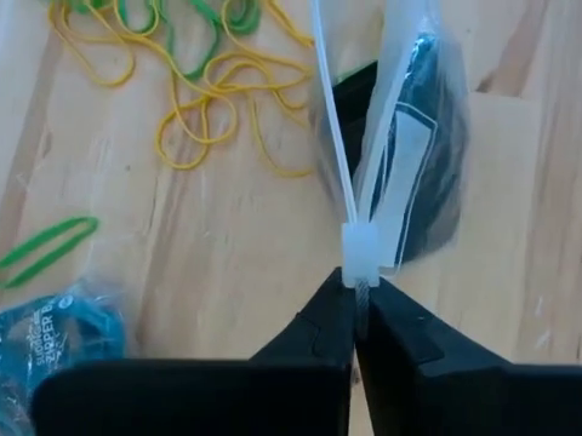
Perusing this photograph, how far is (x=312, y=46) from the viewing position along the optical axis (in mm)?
243

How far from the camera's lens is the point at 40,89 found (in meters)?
0.267

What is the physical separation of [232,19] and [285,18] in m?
0.034

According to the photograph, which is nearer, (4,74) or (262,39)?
(262,39)

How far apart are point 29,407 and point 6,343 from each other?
3.7 cm

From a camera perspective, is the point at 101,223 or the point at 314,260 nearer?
the point at 314,260

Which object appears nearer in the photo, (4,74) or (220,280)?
(220,280)

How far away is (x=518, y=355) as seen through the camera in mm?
206

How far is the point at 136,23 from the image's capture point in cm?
26.2

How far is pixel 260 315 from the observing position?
22.9 centimetres

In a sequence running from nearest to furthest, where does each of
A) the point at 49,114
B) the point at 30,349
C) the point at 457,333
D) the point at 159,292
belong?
the point at 457,333, the point at 30,349, the point at 159,292, the point at 49,114

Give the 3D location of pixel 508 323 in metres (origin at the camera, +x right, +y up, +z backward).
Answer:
(0.120, -0.058, -0.208)

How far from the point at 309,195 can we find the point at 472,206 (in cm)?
9.4

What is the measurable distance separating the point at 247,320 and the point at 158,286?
0.192 ft

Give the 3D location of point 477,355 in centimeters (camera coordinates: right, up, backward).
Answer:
(2.9, -2.1, -5.9)

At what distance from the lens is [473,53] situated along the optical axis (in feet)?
0.750

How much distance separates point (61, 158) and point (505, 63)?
28.1 centimetres

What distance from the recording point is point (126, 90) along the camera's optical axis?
0.258 meters

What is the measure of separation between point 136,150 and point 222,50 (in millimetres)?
84

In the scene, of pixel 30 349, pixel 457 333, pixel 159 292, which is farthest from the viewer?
pixel 159 292

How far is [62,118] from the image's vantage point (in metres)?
0.262

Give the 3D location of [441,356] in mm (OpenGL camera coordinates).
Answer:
(23, -21, -59)

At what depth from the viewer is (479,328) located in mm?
210
